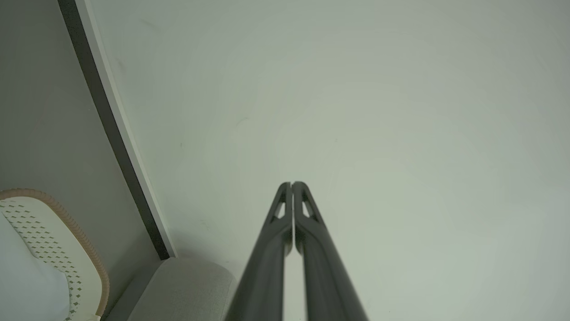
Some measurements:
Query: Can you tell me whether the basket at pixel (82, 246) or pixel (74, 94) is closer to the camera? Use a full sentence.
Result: Checking the basket at pixel (82, 246) against pixel (74, 94), the one with less depth is the basket at pixel (82, 246).
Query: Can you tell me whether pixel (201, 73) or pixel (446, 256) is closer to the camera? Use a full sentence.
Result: Checking pixel (201, 73) against pixel (446, 256), the one with less depth is pixel (201, 73).
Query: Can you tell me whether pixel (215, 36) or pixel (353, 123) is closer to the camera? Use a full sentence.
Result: Checking pixel (215, 36) against pixel (353, 123), the one with less depth is pixel (215, 36).
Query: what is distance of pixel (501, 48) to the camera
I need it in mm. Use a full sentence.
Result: The distance between the lens and pixel (501, 48) is 468 mm.
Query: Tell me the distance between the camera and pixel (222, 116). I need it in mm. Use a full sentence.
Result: The camera sees pixel (222, 116) at a depth of 571 mm.
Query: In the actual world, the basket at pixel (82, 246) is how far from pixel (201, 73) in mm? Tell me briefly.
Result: Straight-line distance, the basket at pixel (82, 246) to pixel (201, 73): 416 mm.
